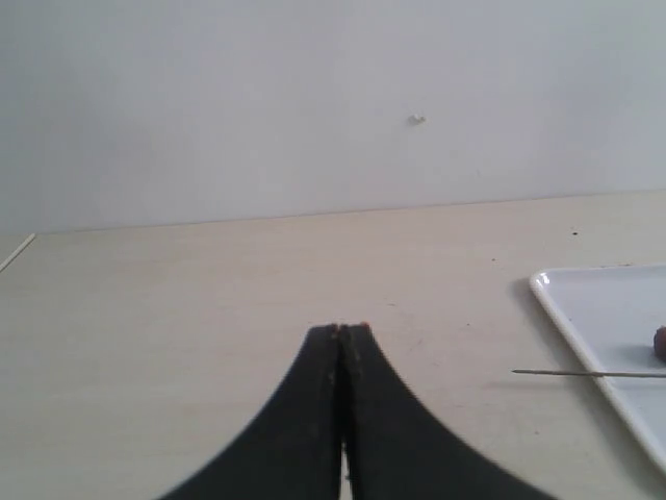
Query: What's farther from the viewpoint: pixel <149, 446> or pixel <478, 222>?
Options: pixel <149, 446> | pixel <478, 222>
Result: pixel <478, 222>
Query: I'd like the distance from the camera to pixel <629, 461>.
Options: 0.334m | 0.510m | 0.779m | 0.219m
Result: 0.334m
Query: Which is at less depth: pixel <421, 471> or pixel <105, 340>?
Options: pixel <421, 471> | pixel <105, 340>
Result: pixel <421, 471>
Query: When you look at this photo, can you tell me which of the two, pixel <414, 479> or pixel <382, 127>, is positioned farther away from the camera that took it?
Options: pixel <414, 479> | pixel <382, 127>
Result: pixel <382, 127>
